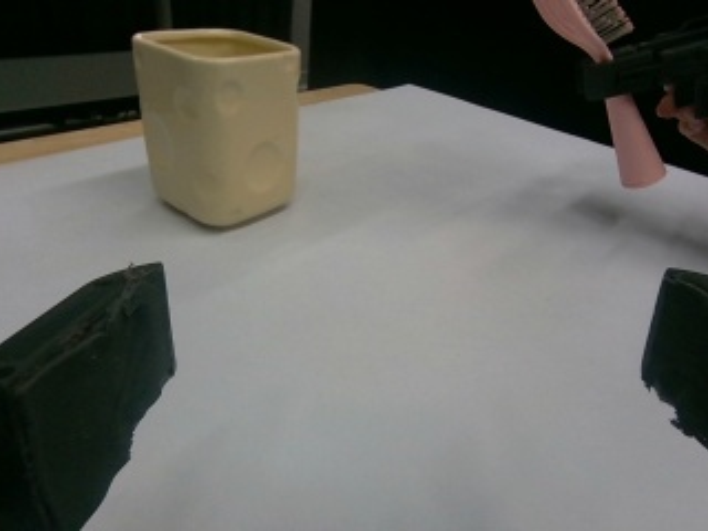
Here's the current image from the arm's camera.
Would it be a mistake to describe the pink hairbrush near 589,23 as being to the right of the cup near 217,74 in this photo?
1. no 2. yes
1. no
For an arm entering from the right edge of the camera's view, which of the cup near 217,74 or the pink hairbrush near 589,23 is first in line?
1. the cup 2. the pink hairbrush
2. the pink hairbrush
